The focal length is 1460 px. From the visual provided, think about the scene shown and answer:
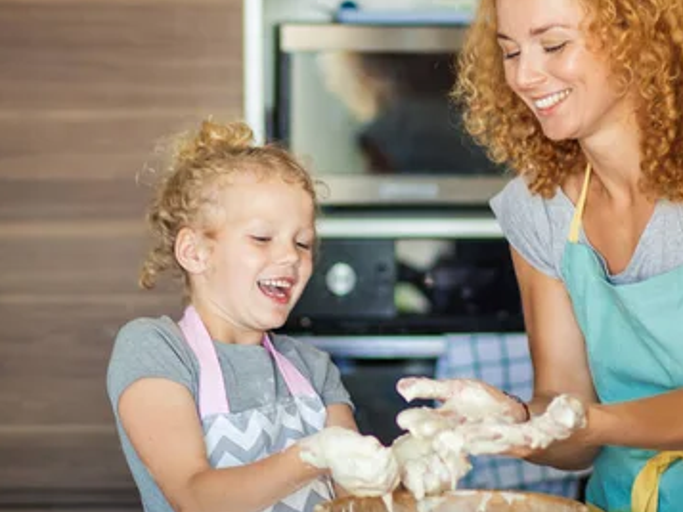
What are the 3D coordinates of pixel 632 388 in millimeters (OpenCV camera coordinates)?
(342, 157, 1737)

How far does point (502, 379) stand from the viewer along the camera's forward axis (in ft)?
8.80

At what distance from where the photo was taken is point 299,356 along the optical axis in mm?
1754

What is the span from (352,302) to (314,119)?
35cm

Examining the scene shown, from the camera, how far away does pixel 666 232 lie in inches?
66.6

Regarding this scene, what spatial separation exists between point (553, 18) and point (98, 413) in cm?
142

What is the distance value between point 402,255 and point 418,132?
23 centimetres

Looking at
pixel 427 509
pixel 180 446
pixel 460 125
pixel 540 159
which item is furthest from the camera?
pixel 460 125

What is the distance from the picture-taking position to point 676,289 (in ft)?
5.50

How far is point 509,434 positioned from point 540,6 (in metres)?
0.63

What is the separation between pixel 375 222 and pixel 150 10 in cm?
58

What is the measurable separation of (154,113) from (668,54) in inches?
50.2

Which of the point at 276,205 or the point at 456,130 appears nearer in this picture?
the point at 276,205

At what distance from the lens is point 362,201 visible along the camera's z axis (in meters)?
2.73

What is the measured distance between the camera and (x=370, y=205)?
2745mm

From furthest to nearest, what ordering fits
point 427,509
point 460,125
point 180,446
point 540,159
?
point 460,125, point 540,159, point 180,446, point 427,509

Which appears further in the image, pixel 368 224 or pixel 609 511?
pixel 368 224

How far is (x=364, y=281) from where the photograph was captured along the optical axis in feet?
9.02

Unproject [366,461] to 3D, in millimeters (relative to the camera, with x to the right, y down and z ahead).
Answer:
(19, 156, 1116)

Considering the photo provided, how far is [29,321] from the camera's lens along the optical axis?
273 centimetres

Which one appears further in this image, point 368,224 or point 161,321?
point 368,224

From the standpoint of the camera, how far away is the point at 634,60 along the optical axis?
1638mm

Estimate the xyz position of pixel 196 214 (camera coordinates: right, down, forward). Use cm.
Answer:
(-17, -5, 170)
